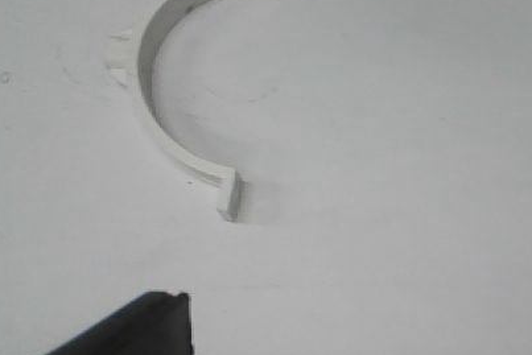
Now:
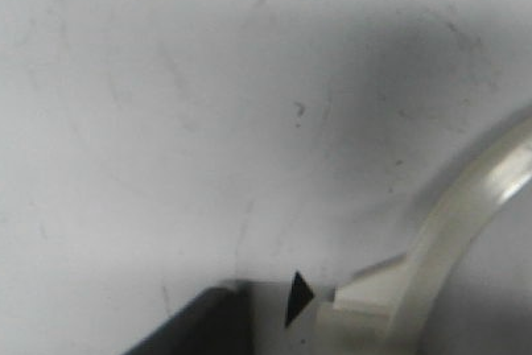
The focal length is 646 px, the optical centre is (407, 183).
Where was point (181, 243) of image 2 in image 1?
[76, 32]
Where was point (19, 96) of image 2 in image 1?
out of view
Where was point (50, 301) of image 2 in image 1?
[23, 51]
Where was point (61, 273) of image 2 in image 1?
[29, 42]
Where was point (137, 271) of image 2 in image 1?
[58, 41]
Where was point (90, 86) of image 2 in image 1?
out of view
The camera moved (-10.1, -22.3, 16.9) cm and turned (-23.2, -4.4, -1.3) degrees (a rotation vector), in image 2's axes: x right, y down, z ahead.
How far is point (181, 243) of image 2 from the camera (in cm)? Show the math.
Same point in image 1: (76, 32)
Lens distortion: small
Corrected for the turn = (76, 32) rotated by (23.2, 4.4, 1.3) degrees = (84, -288)
Shift in y = -288 − 243 = -531 px
Pixels from centre = -288 − 183 = -471 px
Depth = (focal length × move down − pixels from centre × move ahead) / shift = (646 × (-22.3) − (-471) × 16.9) / (-531) = (-14405.8 − (-7959.9)) / (-531) = -6445.9 / (-531) = 12.1 cm
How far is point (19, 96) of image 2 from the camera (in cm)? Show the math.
Same point in image 1: out of view, so can't triangulate
Depth by eye ≈ 12.0 cm
